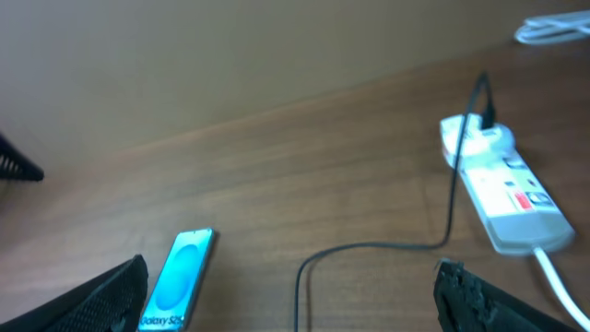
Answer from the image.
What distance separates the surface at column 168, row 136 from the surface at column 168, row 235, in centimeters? 34.7 cm
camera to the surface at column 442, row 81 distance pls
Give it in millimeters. 544 mm
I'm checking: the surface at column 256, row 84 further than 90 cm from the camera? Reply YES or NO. NO
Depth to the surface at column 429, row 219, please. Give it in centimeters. 35.3 cm
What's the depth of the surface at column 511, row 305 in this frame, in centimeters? 6.6 cm
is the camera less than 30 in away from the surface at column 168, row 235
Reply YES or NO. YES
